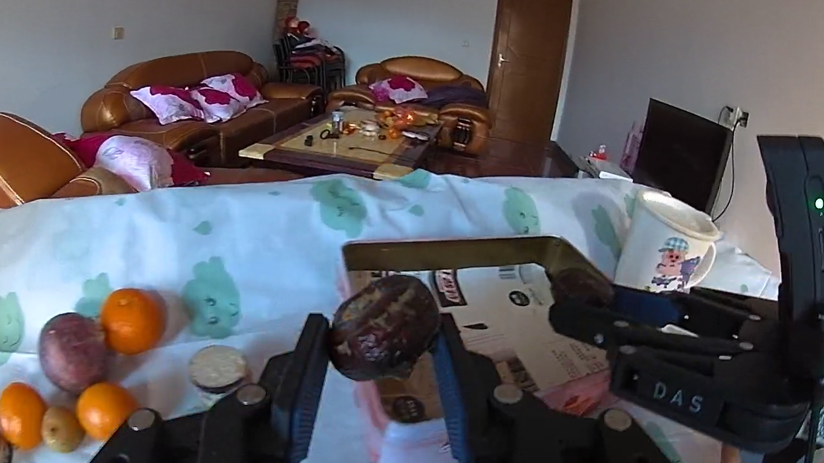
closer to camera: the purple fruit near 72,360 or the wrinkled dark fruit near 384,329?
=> wrinkled dark fruit
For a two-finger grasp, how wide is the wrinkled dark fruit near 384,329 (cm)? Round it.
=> 4
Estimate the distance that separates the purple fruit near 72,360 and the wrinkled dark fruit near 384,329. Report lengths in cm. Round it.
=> 19
